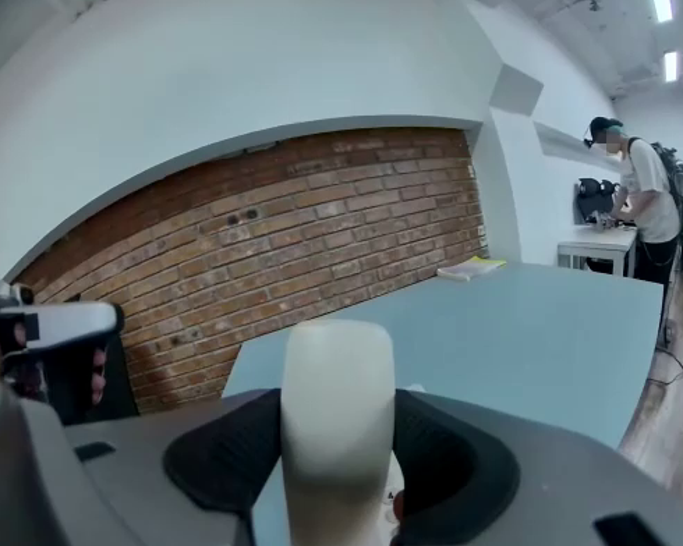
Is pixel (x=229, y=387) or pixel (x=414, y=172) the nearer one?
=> Pixel (x=229, y=387), I think.
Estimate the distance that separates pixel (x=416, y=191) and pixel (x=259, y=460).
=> About 973 mm.
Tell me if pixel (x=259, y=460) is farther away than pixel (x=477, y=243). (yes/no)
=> No.
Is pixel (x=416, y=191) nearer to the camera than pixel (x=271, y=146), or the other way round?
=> Looks like pixel (x=271, y=146).
